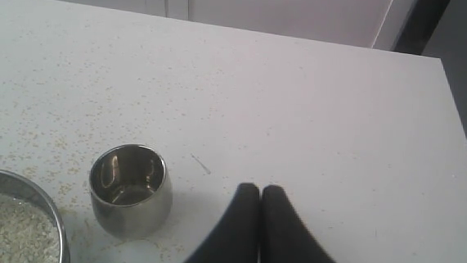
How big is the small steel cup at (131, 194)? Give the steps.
Real size ~ 8.9 cm
Opposite edges: (124, 145), (137, 237)
Size in the image = sqrt((137 - 124)**2 + (237 - 145)**2) = 93 px
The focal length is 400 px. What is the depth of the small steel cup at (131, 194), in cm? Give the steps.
Distance from the camera = focal length * real size / size in the image = 400 * 8.9 / 93 = 38.3 cm
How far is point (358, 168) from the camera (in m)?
0.49
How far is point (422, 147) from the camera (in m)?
0.53
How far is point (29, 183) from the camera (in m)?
0.38
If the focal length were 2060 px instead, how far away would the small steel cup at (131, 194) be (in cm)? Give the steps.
Distance from the camera = focal length * real size / size in the image = 2060 * 8.9 / 93 = 197.1 cm
